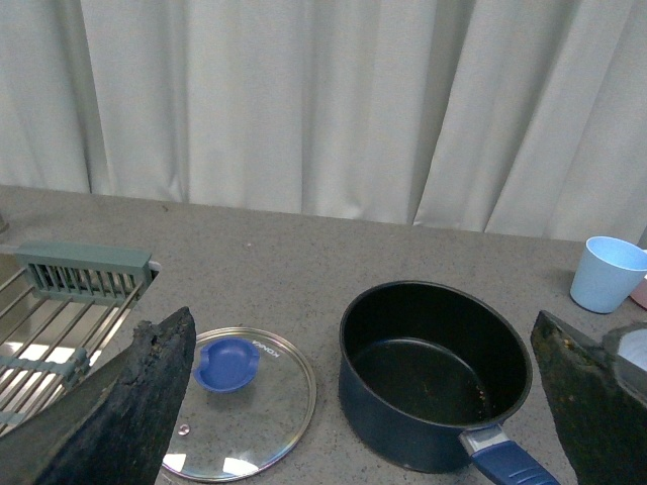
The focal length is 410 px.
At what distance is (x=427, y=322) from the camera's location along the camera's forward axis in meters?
0.445

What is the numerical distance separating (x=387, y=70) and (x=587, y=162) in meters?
0.350

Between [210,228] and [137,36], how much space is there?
0.294m

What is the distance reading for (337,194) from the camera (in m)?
0.691

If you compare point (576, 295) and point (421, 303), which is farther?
point (576, 295)

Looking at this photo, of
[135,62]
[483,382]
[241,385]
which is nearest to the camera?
[241,385]

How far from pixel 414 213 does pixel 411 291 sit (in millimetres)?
299

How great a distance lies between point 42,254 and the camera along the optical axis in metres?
0.575

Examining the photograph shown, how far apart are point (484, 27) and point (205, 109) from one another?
41.0 cm

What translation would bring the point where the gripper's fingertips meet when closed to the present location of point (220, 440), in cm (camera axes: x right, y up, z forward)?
(-10.1, -15.1, 25.5)

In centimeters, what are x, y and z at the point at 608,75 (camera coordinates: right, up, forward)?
(39.7, 24.2, 55.7)

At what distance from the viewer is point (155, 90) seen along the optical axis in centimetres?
61.4

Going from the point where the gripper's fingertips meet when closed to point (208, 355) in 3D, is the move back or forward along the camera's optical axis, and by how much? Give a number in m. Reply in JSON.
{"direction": "forward", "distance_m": 0.268}

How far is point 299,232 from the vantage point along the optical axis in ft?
2.161

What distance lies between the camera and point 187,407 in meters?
0.381

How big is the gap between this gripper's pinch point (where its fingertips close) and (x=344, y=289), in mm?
447

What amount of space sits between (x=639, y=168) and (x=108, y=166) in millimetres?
861

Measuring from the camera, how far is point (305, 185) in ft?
2.271

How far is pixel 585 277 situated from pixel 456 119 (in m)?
0.278

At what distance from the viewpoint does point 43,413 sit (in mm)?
65

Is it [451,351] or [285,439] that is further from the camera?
[451,351]

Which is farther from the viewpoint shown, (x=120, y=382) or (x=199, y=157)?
(x=199, y=157)

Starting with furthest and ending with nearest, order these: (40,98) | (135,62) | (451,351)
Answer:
(40,98) > (135,62) > (451,351)

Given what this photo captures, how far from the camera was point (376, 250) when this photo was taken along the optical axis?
0.634 metres

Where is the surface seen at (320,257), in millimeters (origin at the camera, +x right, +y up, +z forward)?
(-3, -12, 608)

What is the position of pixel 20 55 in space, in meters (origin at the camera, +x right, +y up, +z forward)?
(-0.451, 0.290, 0.597)

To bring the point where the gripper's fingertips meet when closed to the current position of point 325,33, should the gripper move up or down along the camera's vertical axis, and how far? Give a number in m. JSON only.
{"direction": "up", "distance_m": 0.319}
